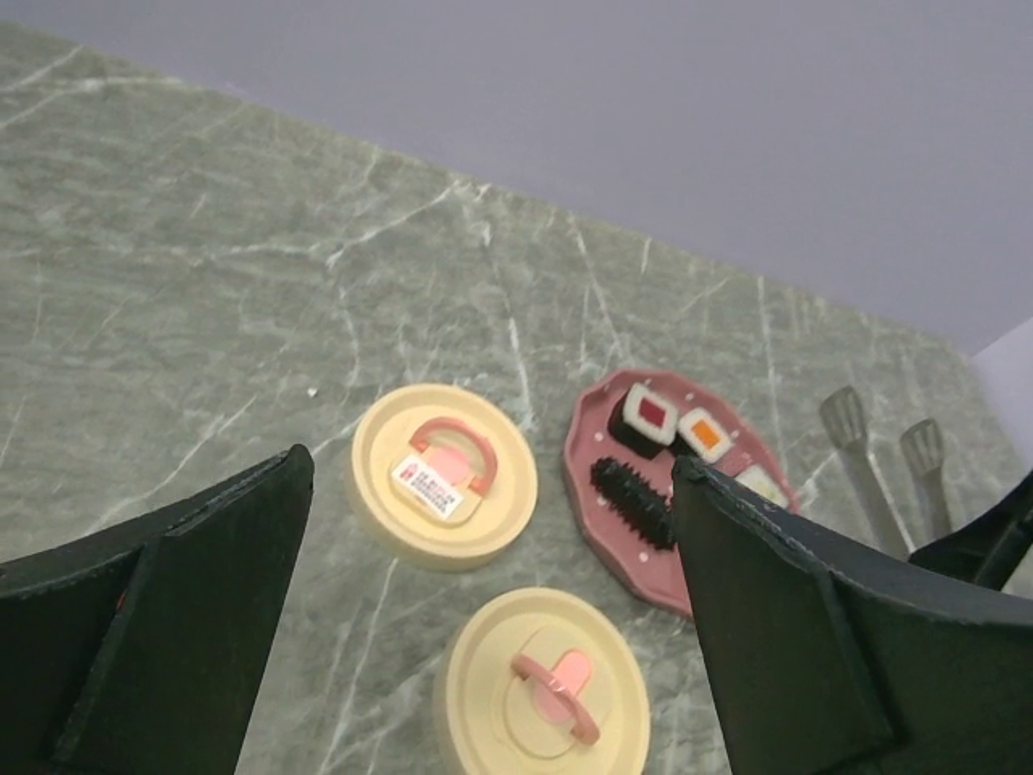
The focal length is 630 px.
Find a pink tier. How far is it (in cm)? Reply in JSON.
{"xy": [651, 572], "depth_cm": 40.2}
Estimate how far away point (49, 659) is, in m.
0.07
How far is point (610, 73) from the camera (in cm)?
52.5
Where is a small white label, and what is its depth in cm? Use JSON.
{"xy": [414, 475], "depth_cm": 35.9}
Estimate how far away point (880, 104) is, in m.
0.56
